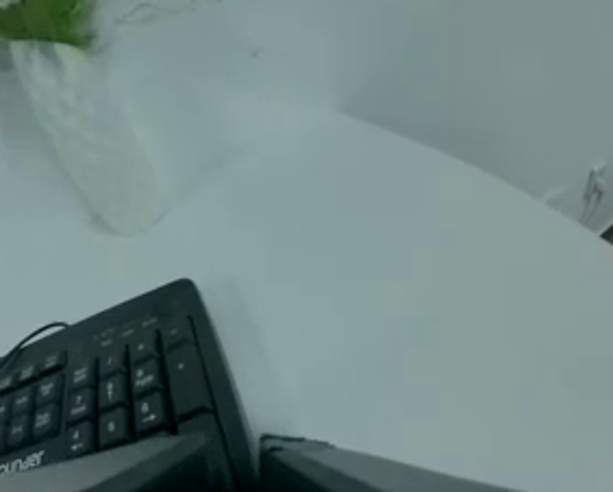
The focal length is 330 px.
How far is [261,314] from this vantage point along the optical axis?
0.607ft

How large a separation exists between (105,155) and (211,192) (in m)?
0.114

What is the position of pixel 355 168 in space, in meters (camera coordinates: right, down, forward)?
(0.045, -0.069, 0.299)

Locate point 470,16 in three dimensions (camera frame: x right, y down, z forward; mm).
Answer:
(256, -338, 436)

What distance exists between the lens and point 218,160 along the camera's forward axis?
1.281ft

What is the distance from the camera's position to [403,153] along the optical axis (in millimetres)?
304

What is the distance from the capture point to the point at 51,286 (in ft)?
0.862

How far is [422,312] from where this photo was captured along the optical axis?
0.541 feet

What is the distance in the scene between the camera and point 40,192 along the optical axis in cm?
31.6

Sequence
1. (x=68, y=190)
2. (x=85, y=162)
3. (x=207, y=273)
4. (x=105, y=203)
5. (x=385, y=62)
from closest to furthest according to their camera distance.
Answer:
(x=207, y=273)
(x=85, y=162)
(x=105, y=203)
(x=68, y=190)
(x=385, y=62)

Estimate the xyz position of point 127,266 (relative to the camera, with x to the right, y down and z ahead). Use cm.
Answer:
(-15.7, 1.7, 25.9)

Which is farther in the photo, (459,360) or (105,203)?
(105,203)

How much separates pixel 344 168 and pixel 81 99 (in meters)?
0.245

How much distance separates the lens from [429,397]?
0.426 ft

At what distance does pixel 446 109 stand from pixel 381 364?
485 mm

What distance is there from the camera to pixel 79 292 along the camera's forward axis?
245mm

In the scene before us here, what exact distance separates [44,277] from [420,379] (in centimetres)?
36.0

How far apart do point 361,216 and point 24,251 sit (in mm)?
418

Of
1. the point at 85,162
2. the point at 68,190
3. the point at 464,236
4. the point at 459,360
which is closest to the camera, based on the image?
the point at 459,360

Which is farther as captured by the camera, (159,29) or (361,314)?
(159,29)

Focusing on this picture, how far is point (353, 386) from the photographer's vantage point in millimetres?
140

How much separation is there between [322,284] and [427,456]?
0.108 m

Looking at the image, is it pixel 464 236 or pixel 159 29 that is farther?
pixel 159 29
